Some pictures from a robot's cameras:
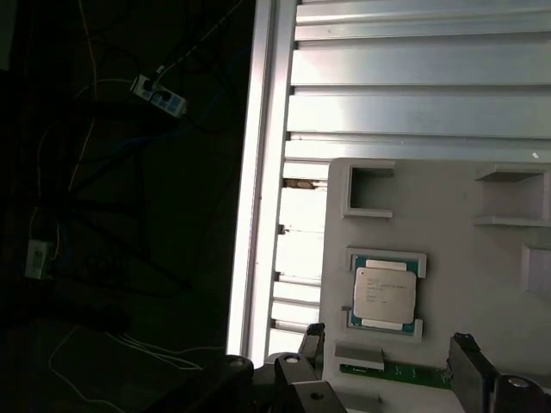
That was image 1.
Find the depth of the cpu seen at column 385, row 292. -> Roughly 24.8 cm
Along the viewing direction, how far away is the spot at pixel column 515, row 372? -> Roughly 23.9 cm
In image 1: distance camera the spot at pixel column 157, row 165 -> Roughly 122.9 cm
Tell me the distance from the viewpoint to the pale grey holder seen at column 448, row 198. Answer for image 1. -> Roughly 25.3 cm
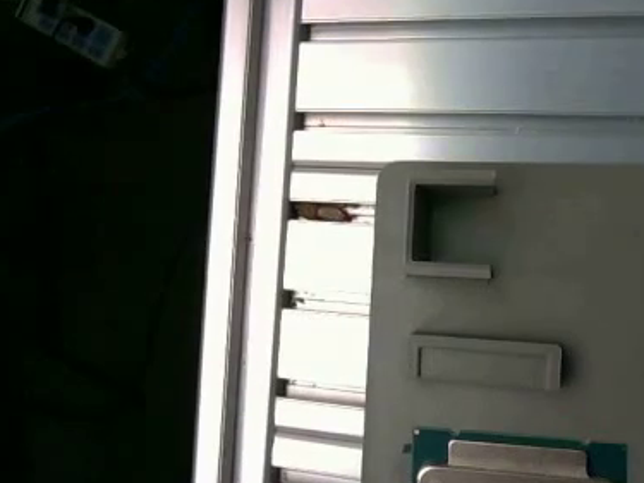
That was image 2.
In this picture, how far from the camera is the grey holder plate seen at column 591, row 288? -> Roughly 27.0 cm
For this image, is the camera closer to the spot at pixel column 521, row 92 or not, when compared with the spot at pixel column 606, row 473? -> No
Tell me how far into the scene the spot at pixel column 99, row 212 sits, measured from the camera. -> Roughly 121.9 cm
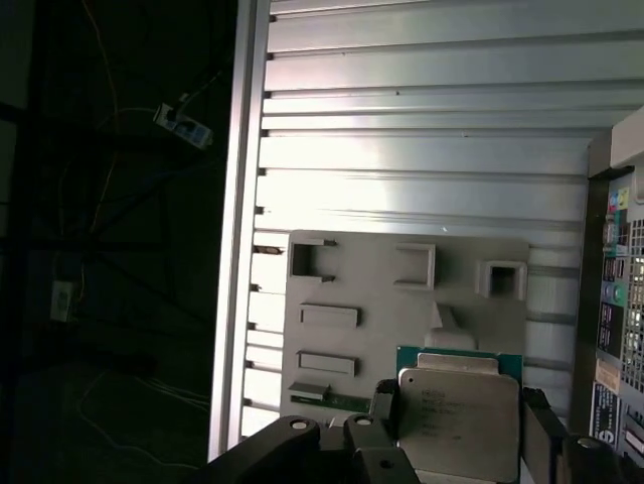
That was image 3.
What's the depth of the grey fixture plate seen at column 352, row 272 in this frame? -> Roughly 37.8 cm
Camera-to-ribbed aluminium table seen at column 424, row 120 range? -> Roughly 36.8 cm
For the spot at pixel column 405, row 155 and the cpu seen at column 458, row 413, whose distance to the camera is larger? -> The spot at pixel column 405, row 155
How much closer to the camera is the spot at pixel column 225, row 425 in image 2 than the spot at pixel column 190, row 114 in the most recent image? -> 105.2 cm
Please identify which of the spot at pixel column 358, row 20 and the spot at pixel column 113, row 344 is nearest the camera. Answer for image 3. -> The spot at pixel column 358, row 20
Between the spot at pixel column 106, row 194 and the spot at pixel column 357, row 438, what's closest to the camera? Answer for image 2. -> The spot at pixel column 357, row 438
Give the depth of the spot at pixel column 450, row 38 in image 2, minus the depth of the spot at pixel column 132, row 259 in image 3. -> -111.8 cm
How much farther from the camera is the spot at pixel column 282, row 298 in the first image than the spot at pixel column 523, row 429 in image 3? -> 14.1 cm
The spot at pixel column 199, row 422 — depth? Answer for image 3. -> Roughly 134.6 cm
